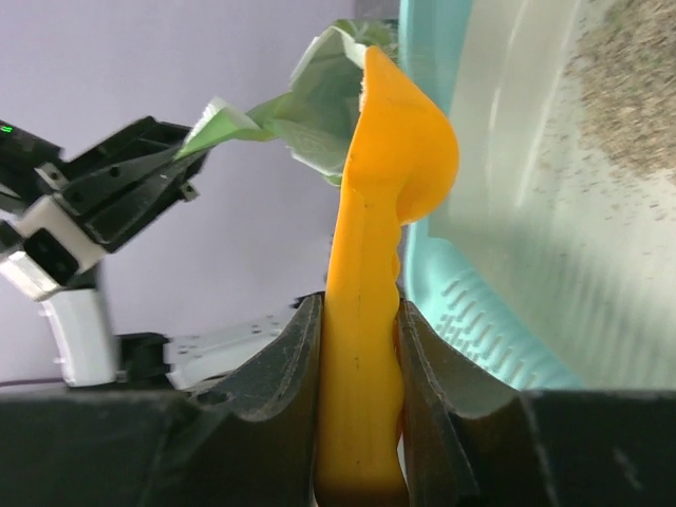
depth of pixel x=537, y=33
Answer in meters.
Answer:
about 0.353 m
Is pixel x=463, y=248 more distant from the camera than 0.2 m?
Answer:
yes
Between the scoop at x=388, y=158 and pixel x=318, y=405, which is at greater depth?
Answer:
the scoop at x=388, y=158
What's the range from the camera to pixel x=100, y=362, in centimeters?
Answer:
about 58.1 cm
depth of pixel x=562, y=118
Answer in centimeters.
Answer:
about 36.7 cm
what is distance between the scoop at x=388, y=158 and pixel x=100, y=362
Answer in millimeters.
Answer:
about 541 mm
